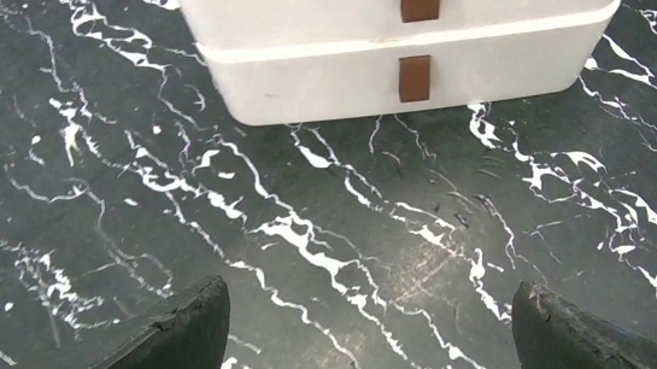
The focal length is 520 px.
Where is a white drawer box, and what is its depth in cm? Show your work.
Position in the image: (334, 68)
Opposite edges: (191, 29), (604, 29)
Size in pixels = 604 - 191 = 413 px
Physical size ≈ 25.4 cm
Distance from the camera = focal length * physical size / size in pixels = 520 * 25.4 / 413 = 32.0 cm
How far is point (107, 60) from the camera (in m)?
0.410
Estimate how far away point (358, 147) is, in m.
0.381
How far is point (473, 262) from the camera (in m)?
0.351
